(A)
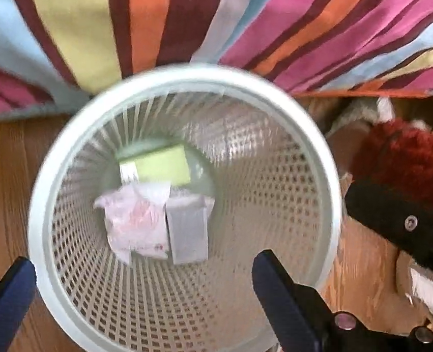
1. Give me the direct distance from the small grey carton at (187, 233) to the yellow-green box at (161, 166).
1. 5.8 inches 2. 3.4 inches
2
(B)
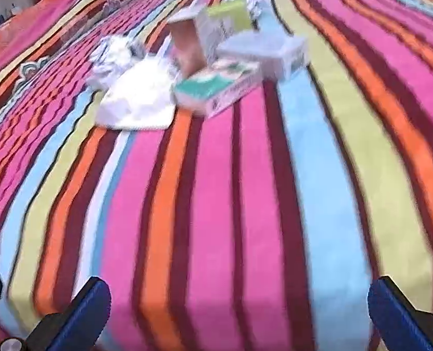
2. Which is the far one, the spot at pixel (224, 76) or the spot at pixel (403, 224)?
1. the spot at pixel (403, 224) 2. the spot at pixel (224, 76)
2
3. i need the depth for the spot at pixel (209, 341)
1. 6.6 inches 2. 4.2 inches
1
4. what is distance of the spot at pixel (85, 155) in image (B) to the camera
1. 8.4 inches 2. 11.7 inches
2
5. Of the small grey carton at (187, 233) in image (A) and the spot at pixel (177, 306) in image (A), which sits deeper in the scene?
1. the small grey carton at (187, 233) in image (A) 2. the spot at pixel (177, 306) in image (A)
1
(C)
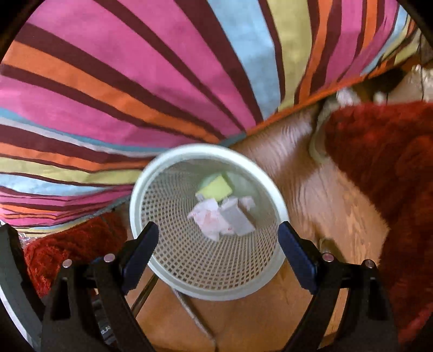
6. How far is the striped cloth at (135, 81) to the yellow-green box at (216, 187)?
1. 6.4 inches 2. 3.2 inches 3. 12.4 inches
3
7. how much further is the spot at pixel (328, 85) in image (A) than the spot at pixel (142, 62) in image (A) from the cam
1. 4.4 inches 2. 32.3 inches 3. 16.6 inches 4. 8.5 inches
1
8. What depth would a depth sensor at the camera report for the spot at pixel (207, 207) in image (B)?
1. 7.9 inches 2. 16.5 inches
1
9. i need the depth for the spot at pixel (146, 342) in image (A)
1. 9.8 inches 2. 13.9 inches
1
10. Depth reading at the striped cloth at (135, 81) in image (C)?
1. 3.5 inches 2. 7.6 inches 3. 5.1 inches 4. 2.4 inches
1
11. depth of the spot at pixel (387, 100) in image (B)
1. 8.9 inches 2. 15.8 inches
1
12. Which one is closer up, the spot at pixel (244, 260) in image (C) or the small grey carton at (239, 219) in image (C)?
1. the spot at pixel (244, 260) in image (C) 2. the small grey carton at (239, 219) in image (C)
1
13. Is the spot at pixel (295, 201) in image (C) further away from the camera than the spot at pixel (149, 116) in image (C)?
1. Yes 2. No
1
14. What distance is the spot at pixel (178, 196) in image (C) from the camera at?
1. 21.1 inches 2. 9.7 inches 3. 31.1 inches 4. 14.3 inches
4
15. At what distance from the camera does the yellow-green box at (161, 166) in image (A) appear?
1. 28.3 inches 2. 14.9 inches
2
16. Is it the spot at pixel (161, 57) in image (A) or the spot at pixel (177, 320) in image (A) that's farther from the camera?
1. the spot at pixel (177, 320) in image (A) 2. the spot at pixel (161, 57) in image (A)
1
